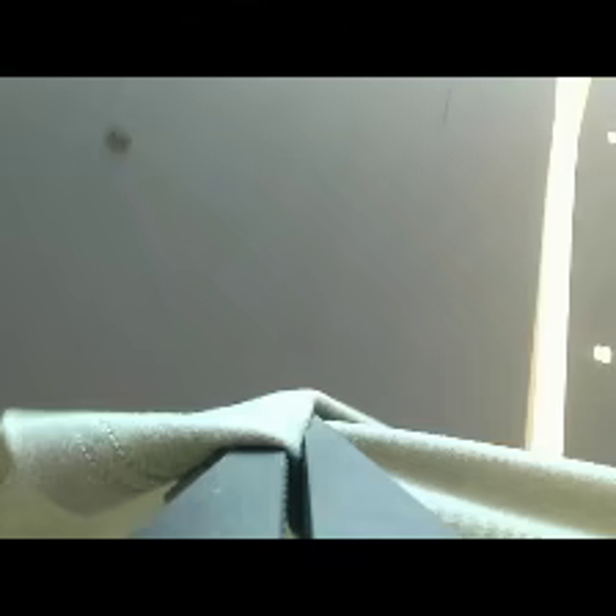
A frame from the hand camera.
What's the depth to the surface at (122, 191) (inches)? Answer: 13.2in
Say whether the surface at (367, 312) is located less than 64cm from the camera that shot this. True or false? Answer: true
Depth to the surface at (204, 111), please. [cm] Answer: 36.5cm
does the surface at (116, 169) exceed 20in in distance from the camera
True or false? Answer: false
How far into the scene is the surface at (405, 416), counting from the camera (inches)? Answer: 14.3in
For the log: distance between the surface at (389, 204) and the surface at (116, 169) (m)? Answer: 0.157m
